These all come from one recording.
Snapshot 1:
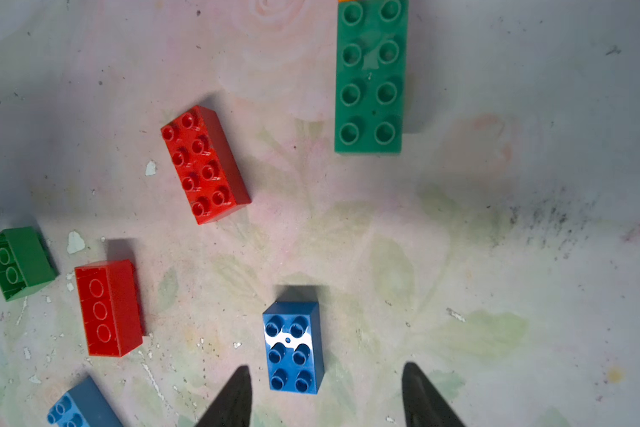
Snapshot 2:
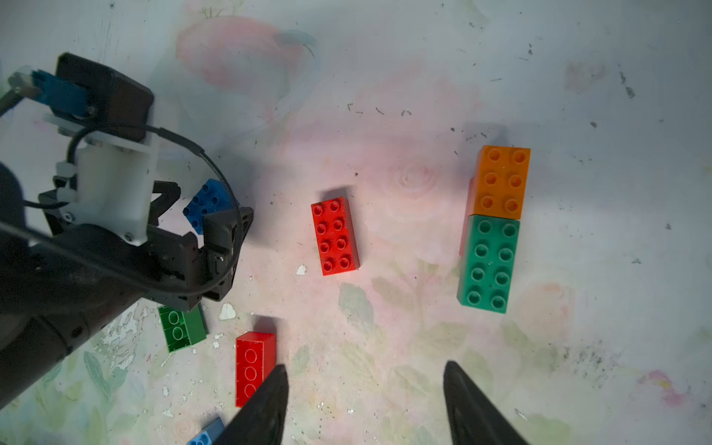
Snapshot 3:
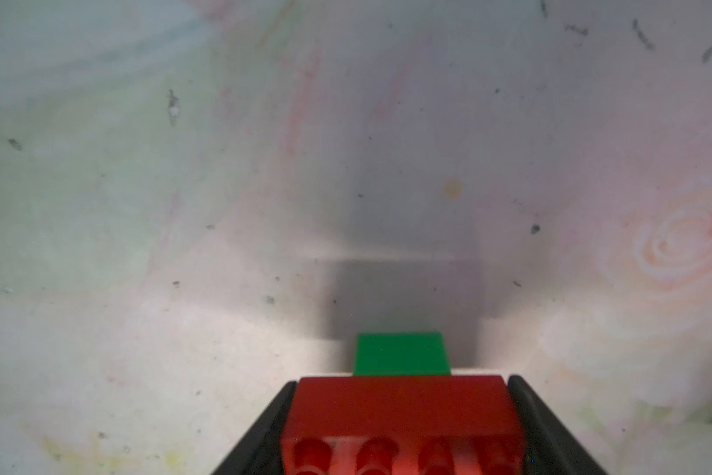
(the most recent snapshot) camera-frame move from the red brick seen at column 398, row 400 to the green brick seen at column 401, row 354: 0.1 centimeters right, 0.2 centimeters up and 2.3 centimeters forward
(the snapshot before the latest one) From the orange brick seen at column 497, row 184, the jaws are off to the left as seen in the photo.
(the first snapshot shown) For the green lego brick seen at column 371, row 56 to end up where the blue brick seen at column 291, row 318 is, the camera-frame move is 4.1 centimeters left, 12.7 centimeters down and 4.7 centimeters forward.
